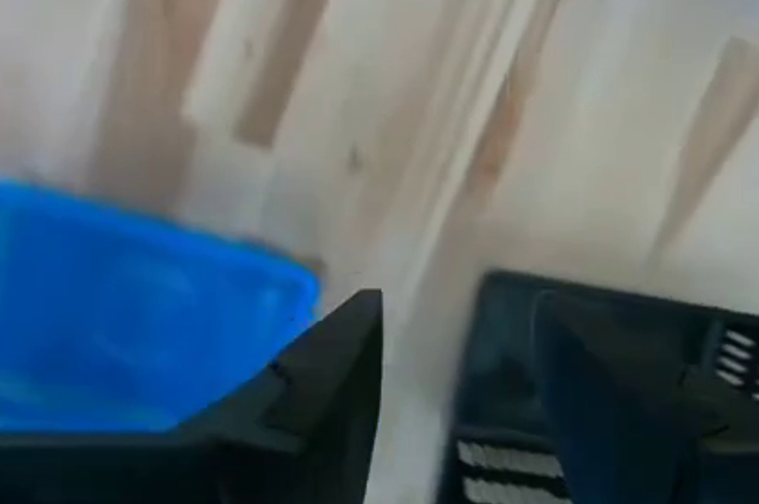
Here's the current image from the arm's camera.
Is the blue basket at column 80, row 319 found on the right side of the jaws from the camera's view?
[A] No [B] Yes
A
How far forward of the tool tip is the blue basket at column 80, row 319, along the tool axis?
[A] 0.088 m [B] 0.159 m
B
